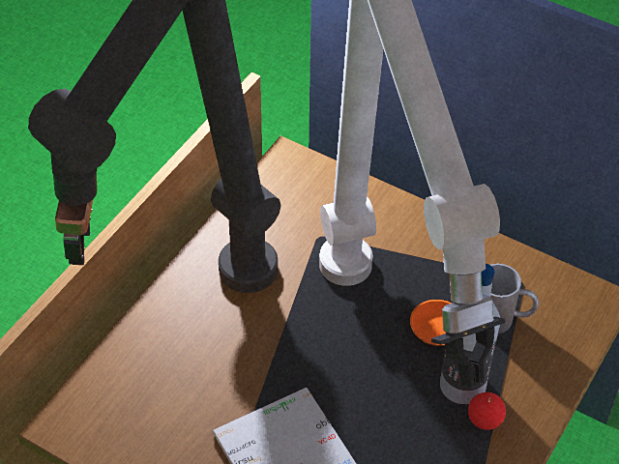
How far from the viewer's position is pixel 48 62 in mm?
3457

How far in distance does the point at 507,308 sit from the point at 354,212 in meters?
0.301

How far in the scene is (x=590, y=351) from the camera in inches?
83.76

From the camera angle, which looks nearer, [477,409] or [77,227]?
[77,227]

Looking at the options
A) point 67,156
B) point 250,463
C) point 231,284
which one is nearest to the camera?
point 67,156

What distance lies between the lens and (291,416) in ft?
6.626

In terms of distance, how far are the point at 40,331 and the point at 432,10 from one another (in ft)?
2.832

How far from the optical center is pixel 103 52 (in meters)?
1.634

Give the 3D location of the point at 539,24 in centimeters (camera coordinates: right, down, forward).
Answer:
(38.1, -34.4, 208.9)

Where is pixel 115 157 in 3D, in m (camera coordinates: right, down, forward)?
(-0.497, -0.192, 3.229)

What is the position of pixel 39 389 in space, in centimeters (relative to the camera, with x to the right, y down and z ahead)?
(-45.4, 26.4, 211.8)

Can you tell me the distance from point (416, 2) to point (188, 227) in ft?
1.958

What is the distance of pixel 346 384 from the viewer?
81.73 inches

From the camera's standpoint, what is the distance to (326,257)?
220.4 cm

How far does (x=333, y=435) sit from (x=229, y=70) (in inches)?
23.95

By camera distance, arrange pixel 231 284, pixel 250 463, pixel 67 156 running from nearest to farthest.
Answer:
1. pixel 67 156
2. pixel 250 463
3. pixel 231 284

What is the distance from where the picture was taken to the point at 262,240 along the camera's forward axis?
84.38 inches

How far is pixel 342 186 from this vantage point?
2.030 metres

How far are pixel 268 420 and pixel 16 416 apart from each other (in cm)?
42.6

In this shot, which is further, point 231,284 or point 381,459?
point 231,284

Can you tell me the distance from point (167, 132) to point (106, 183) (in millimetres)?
227

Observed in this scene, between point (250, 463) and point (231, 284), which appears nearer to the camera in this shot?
point (250, 463)

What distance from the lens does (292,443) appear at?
78.25 inches
